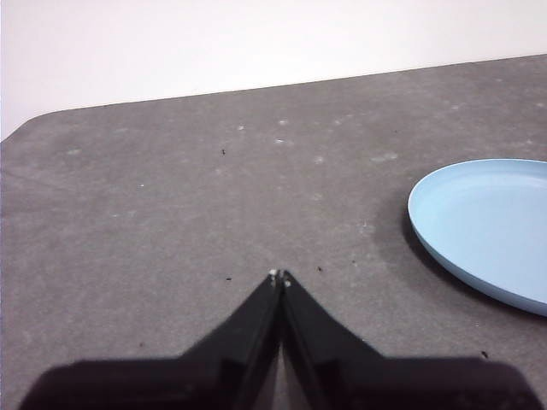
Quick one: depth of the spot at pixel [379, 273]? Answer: Estimated at 30.2 cm.
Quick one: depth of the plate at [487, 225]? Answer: Estimated at 33.6 cm.
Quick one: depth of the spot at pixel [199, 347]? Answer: Estimated at 8.4 cm.
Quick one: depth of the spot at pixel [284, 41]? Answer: Estimated at 72.0 cm.
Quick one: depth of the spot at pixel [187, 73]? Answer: Estimated at 72.0 cm.
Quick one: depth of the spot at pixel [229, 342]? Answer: Estimated at 8.5 cm.
